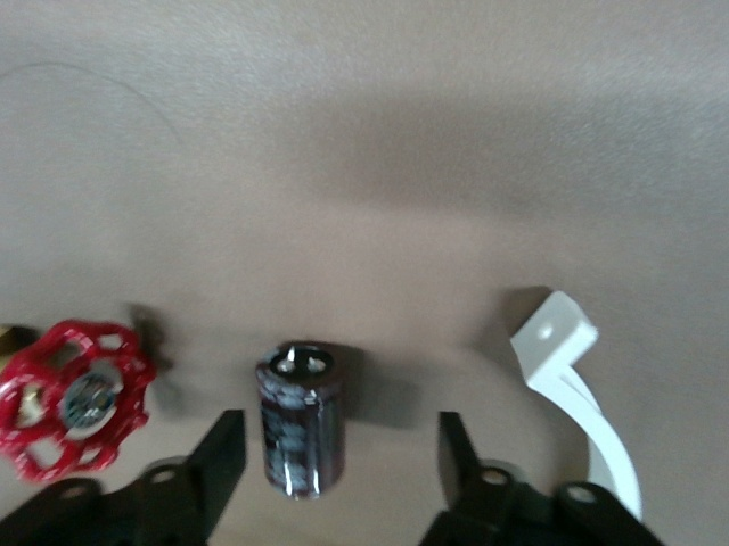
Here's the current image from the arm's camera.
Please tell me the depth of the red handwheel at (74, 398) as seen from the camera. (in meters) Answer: 0.133 m
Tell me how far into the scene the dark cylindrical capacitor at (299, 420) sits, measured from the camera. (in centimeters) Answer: 13.3 cm
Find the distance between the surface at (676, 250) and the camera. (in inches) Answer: 5.6 in
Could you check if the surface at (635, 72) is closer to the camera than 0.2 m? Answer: yes
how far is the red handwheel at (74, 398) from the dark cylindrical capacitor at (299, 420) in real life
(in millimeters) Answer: 69 mm
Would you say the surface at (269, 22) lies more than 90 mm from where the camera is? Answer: yes
